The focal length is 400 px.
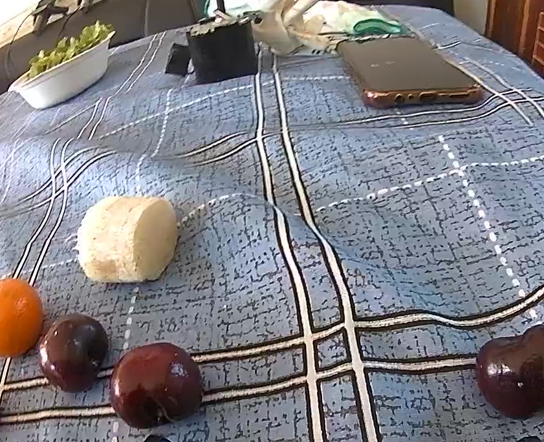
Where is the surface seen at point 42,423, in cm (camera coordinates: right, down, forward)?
(-9.4, 6.9, 12.2)

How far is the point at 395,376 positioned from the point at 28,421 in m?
0.14

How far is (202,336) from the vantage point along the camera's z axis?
13.8 centimetres

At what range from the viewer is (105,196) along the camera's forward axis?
21.8 cm

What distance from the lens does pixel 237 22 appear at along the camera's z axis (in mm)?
313

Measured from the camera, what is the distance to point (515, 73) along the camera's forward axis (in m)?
0.27

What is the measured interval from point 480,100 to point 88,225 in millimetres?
238

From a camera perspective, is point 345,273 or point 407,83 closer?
point 345,273

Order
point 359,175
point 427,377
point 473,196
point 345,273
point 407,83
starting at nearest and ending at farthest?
point 427,377, point 345,273, point 473,196, point 359,175, point 407,83

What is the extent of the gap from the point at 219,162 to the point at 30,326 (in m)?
0.13

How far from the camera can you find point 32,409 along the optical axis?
0.13 metres

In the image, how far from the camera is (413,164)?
17.3cm

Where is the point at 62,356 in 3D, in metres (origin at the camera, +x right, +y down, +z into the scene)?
(-0.076, 0.042, 0.122)

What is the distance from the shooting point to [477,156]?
6.57 inches

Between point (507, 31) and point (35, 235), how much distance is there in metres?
1.51

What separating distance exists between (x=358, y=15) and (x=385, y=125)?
0.824ft

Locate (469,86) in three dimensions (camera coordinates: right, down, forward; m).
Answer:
(0.124, -0.098, 0.234)

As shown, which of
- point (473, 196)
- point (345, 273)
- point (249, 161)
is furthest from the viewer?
point (249, 161)

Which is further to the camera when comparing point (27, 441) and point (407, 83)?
point (407, 83)

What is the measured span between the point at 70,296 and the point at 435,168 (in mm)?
178

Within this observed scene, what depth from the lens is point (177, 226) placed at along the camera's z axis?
0.572 feet

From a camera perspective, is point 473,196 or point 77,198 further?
point 77,198

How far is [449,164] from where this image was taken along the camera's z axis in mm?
167
